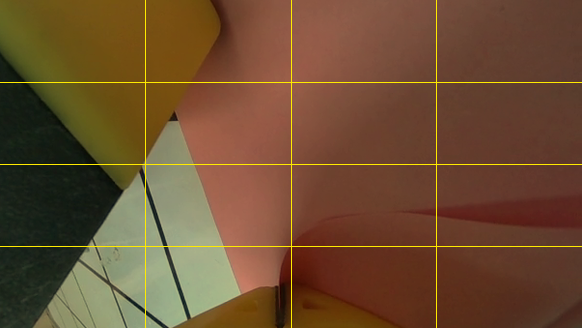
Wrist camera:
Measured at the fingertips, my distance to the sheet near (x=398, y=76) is 2.5 inches.
